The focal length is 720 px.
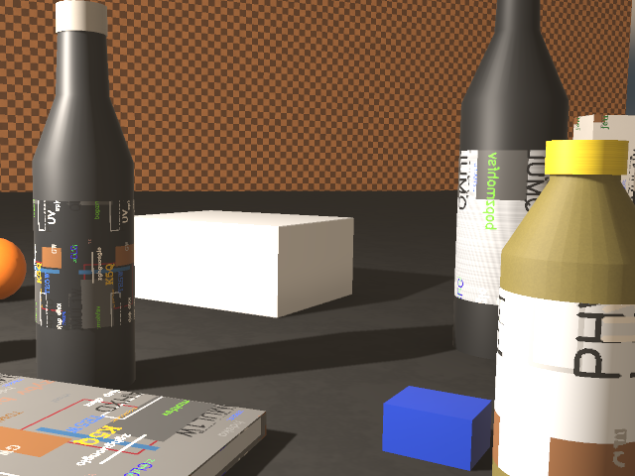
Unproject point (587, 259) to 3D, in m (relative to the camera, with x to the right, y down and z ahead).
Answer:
(0.097, 0.008, 0.264)

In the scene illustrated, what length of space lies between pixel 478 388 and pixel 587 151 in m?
0.22

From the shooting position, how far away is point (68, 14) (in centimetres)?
40.9

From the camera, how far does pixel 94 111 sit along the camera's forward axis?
414 mm

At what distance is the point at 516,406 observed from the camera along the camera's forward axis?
0.931ft

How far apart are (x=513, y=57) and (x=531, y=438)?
1.037 ft

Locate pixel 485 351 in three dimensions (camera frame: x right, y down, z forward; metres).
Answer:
(0.121, 0.082, 0.525)

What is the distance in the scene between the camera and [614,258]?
0.26 metres

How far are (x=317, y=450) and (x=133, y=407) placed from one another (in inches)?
3.81

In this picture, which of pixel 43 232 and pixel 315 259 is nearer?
pixel 43 232

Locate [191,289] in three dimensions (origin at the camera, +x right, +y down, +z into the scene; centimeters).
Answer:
(-12.3, 5.0, 69.3)

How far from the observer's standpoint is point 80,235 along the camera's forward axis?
40.7cm

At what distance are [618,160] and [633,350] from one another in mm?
71

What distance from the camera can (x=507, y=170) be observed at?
50.9 cm

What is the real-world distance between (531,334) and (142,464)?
0.16 metres

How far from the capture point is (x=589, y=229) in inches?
10.59

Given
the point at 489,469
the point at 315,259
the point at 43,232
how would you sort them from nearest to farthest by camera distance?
the point at 489,469 → the point at 43,232 → the point at 315,259

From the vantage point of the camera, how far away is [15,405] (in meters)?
0.36

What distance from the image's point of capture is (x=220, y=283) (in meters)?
0.68

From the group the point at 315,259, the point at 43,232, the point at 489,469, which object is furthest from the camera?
the point at 315,259

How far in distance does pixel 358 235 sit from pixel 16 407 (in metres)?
1.15
